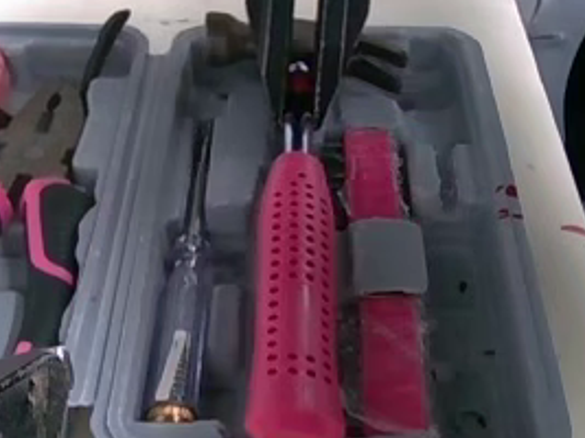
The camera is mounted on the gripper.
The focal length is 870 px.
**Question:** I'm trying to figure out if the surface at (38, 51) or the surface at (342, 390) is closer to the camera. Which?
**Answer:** The surface at (342, 390)

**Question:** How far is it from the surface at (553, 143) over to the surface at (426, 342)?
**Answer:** 5 inches

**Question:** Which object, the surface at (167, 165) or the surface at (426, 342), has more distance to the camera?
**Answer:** The surface at (167, 165)

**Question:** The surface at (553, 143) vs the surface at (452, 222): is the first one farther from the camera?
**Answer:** Yes

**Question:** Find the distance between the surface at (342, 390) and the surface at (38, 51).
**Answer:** 7 inches

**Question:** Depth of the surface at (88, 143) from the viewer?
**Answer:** 11 inches

